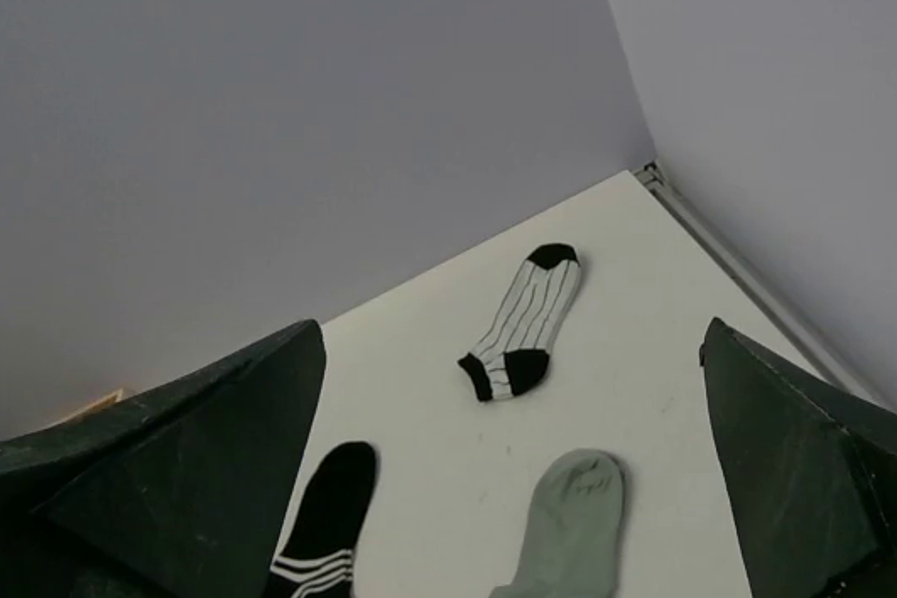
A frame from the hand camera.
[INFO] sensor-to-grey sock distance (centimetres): 49.2
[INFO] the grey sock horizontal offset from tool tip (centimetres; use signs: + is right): 2.9
